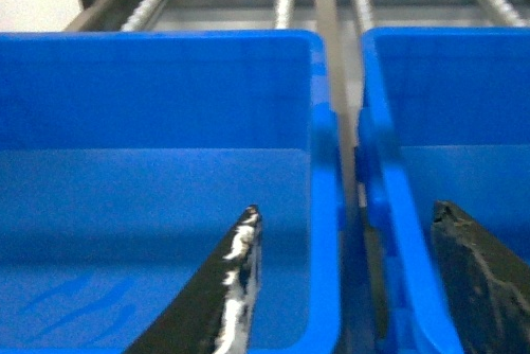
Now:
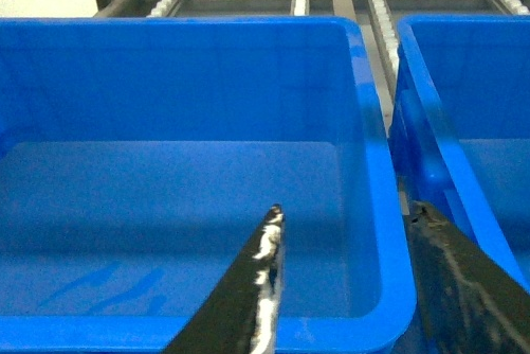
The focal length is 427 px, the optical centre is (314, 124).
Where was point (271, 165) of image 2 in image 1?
[242, 173]
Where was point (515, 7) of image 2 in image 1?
[498, 5]
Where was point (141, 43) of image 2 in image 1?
[111, 57]
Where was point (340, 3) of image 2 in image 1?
[323, 1]
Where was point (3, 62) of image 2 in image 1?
out of view
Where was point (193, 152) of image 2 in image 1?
[167, 159]
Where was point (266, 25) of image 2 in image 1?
[232, 40]
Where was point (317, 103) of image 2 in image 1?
[287, 112]
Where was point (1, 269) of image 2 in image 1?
out of view
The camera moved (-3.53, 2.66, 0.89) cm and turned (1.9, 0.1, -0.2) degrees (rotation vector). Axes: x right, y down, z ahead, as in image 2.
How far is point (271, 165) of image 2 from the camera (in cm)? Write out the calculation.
In image 1: (242, 173)
Lens distortion: small
With the camera's turn undone = (242, 173) rotated by (-1.9, -0.1, 0.2) degrees = (241, 187)
Shift in x = 241 - 271 = -30 px
Pixels from centre = 241 - 314 = -73 px
Depth = (focal length * move right - pixels from centre * move ahead) / shift = (427 * (-3.53) - (-73) * 0.89) / (-30) = (-1507.31 - (-64.97)) / (-30) = -1442.34 / (-30) = 48.1 cm
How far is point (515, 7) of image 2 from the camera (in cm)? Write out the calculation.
In image 1: (498, 5)
Lens distortion: small
With the camera's turn undone = (498, 5) rotated by (-1.9, -0.1, 0.2) degrees = (496, 21)
Shift in x = 496 - 515 = -19 px
Pixels from centre = 496 - 314 = 182 px
Depth = (focal length * move right - pixels from centre * move ahead) / shift = (427 * (-3.53) - 182 * 0.89) / (-19) = (-1507.31 - 161.98) / (-19) = -1669.29 / (-19) = 87.9 cm
